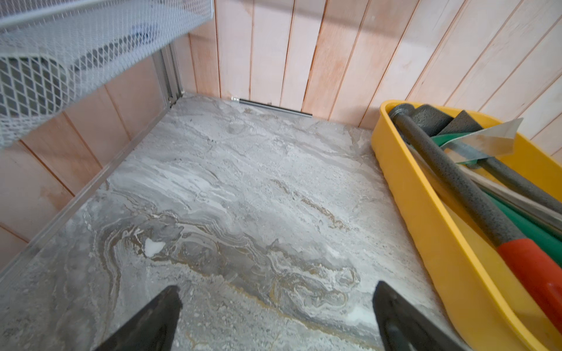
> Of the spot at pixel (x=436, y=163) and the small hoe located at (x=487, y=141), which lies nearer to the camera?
It's the spot at pixel (x=436, y=163).
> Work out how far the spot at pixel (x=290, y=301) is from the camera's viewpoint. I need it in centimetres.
19.7 cm, roughly.
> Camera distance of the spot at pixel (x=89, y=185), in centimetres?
Around 24.9 cm.
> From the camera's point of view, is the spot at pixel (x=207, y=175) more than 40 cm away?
No
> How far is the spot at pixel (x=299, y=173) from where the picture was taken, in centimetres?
The spot at pixel (x=299, y=173) sits about 31.1 cm away.
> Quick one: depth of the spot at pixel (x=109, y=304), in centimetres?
The camera is 17.6 cm from the spot at pixel (x=109, y=304).
